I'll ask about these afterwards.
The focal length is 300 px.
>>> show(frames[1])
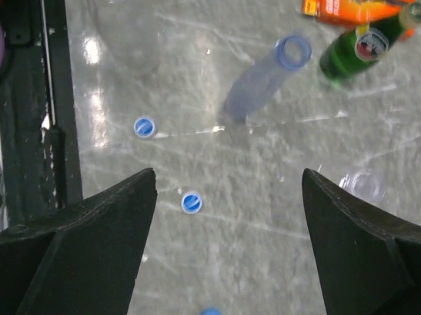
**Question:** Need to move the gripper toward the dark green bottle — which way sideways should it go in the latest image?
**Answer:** right

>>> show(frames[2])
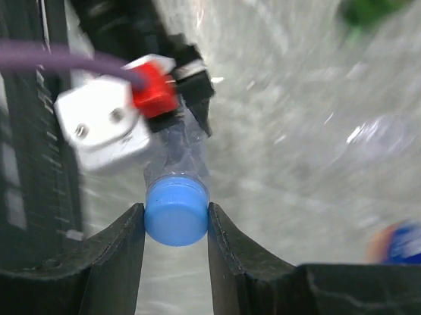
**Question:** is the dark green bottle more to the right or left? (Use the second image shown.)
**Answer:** right

